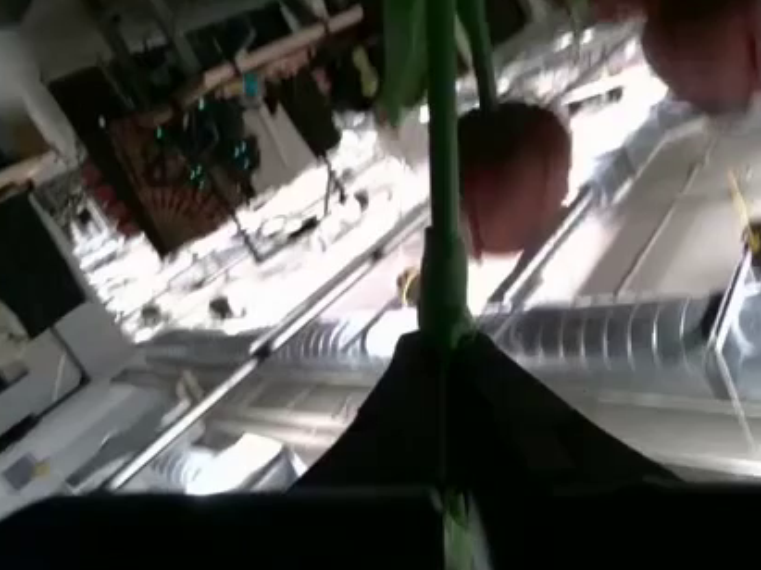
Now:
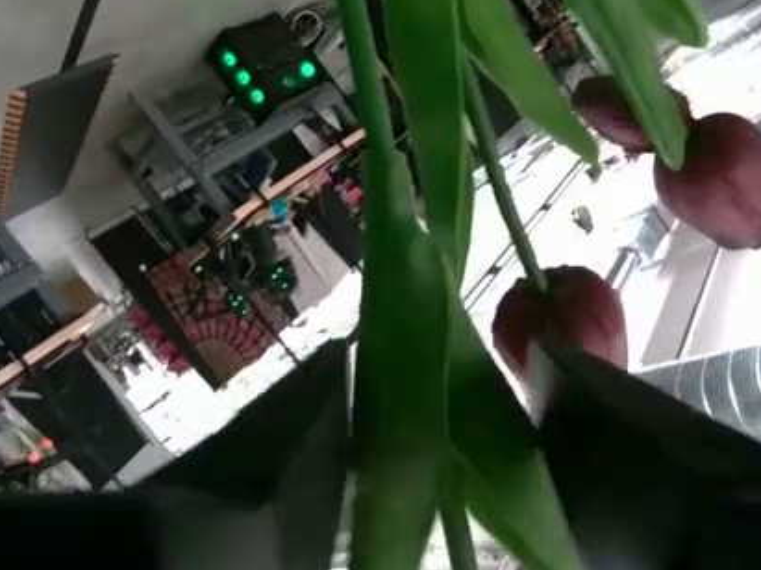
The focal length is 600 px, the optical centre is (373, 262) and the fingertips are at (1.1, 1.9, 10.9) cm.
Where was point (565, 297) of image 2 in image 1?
[513, 130]
